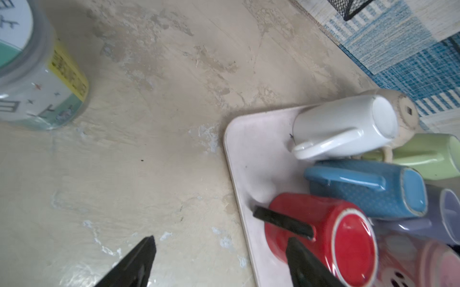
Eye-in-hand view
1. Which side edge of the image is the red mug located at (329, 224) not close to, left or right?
Left.
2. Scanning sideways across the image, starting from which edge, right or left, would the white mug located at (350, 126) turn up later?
Left.
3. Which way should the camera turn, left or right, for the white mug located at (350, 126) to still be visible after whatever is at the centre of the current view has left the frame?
Right.
